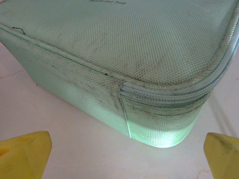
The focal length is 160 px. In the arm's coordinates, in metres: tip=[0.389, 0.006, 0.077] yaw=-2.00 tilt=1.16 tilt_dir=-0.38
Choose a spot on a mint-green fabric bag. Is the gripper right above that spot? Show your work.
Mint-green fabric bag: pixel (130, 41)
Where the gripper would land: (134, 164)
Error right in the image ≈ 0.004 m
Error up in the image ≈ 0.064 m
Image right, in the arm's axes = (cos(yaw), sin(yaw)) = (cos(-2.00), sin(-2.00)) = (-0.416, -0.909)
Image up, in the arm's axes = (-sin(yaw), cos(yaw)) = (0.909, -0.416)
Move = error right × image right + error up × image up = 0.004 × (-0.416, -0.909) + 0.064 × (0.909, -0.416) = (0.057, -0.030) m
Target = tip + move = (0.389, 0.006) + (0.057, -0.030) = (0.446, -0.024) m
Distance to move = √(0.057² + (-0.030)²) = 0.064 m
Lined up (within 0.02 m)? 0.064 ≥ 0.02, so no
